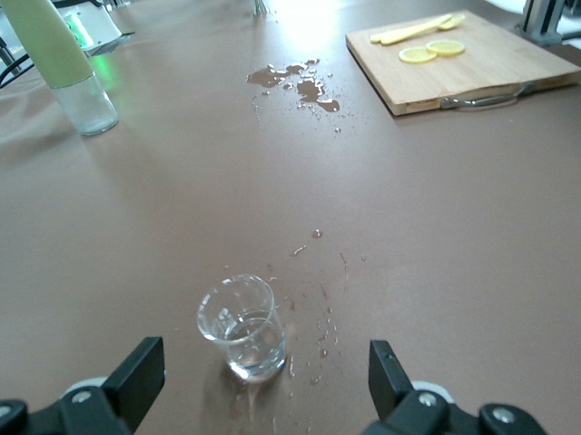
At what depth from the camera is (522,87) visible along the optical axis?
1.454ft

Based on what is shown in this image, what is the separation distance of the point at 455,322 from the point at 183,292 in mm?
217

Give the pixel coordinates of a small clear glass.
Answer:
(244, 329)

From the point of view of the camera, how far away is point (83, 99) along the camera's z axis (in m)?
0.55

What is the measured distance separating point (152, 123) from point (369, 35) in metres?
0.43

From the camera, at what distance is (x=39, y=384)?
0.26 m

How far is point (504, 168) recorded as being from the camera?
0.35 m

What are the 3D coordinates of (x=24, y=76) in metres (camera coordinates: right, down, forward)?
(-0.702, -0.374, 0.912)

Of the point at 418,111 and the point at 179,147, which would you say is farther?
the point at 179,147

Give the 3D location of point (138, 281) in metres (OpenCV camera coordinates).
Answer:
(-0.142, 0.057, 0.322)

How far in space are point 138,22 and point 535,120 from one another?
1.29 metres

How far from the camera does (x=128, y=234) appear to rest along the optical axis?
0.37m

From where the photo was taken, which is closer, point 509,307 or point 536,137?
point 509,307

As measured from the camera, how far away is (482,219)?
0.31 meters

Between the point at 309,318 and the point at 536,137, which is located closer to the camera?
the point at 309,318

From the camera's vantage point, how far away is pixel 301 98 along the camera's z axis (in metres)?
0.55

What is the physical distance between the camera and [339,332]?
25.3cm

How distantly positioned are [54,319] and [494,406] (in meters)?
0.34
